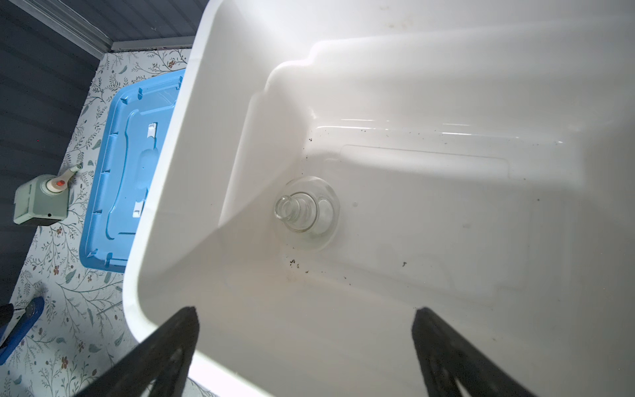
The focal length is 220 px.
Please identify which of the spot at pixel <476, 35> and the spot at pixel <70, 49> is nearest the camera.
the spot at pixel <476, 35>
Is the spot at pixel <192, 291> less than 0.1 m from the camera? Yes or no?
no
how far is it the spot at pixel <150, 142> to the spot at pixel <153, 97>
0.090 m
Looking at this photo, what's the depth of the spot at pixel <220, 52>?
0.170 m
How far does the spot at pixel <301, 262> lie from the point of view of this shot?
0.279 m
What's the camera's distance to the spot at pixel <153, 97>?
0.434 m
The spot at pixel <476, 35> is how far from the spot at pixel <192, 291>?
0.270 m
Does the spot at pixel <150, 142> sit beyond the 0.6 m mark from the camera? Yes or no?
no
